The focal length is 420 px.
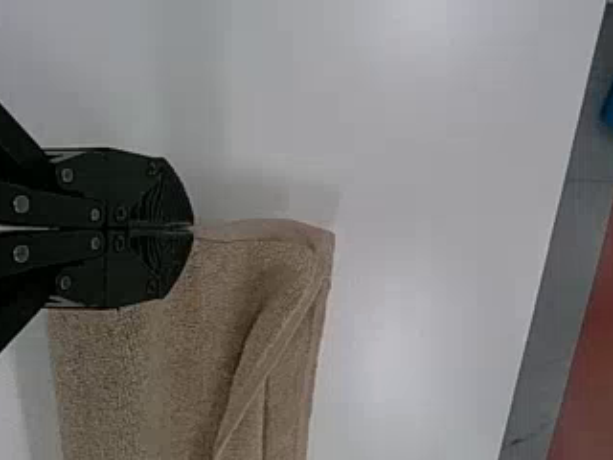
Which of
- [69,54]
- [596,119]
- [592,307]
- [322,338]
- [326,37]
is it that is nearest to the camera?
[69,54]

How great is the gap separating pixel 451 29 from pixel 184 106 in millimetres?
180

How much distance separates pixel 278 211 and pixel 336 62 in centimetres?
9.6

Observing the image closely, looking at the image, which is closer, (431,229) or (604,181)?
(431,229)

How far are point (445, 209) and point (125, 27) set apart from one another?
23.5cm

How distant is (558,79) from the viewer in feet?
1.038

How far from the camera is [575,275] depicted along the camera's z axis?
5.761ft

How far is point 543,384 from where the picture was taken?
6.146 ft

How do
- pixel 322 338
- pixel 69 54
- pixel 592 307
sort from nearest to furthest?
pixel 69 54 < pixel 322 338 < pixel 592 307

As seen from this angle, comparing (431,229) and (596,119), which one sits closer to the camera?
(431,229)

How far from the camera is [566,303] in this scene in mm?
1779

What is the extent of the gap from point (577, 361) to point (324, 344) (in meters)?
2.189

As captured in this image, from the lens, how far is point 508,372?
392 millimetres

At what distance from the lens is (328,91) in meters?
0.249

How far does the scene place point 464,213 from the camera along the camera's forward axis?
0.318m

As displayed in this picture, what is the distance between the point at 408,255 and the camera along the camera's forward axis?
0.308 m

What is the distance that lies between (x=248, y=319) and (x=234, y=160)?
0.096 m

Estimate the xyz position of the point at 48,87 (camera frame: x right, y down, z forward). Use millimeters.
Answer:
(-120, -67, 199)

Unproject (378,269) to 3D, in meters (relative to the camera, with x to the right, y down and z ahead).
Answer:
(0.053, 0.029, 0.301)

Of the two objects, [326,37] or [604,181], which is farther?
[604,181]

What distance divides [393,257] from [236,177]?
0.430 ft

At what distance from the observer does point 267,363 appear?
0.824 ft

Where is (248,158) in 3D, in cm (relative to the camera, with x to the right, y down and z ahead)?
(-3.3, -4.2, 24.3)
